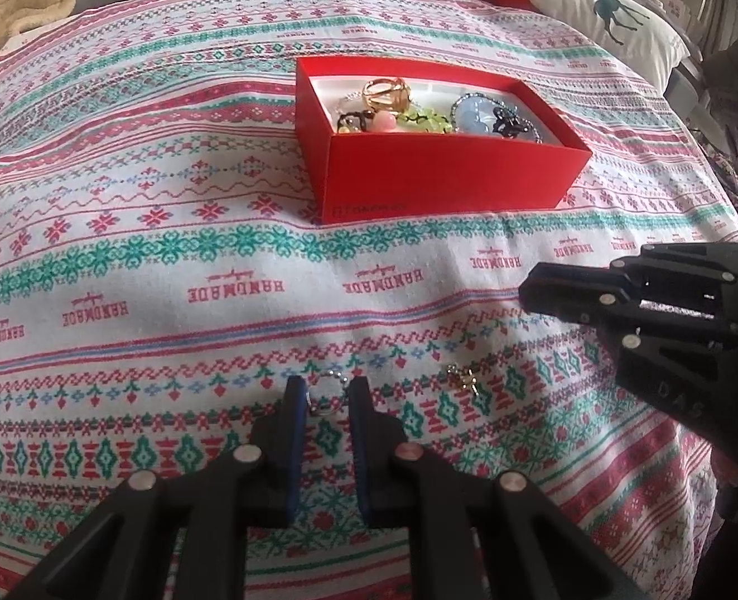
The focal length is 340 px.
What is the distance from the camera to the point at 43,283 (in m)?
0.107

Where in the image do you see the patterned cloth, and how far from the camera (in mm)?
[172,263], 128 mm

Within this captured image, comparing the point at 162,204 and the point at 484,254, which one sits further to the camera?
the point at 484,254

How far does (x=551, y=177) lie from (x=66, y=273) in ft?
0.891

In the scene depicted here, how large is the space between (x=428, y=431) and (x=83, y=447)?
14.0 centimetres

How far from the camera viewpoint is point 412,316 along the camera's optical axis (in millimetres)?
159

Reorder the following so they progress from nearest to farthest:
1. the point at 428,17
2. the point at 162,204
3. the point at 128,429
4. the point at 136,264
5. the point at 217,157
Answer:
the point at 128,429 → the point at 136,264 → the point at 162,204 → the point at 217,157 → the point at 428,17

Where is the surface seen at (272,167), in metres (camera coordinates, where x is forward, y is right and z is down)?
(0.175, -0.052, -0.074)

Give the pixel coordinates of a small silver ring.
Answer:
[323, 409]

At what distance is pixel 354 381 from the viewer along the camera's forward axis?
11.5 cm

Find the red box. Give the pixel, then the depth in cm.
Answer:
(451,186), 17.1 cm

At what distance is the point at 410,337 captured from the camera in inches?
5.94

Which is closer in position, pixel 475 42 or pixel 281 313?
pixel 281 313

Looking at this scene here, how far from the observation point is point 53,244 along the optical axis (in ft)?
0.365

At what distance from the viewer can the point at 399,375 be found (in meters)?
0.139

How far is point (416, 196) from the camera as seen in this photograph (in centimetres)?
17.1

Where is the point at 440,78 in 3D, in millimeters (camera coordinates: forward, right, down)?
(198, 54, -151)

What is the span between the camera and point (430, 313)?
16.0 cm

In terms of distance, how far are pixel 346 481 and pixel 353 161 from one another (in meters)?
0.127

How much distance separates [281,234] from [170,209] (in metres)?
0.059
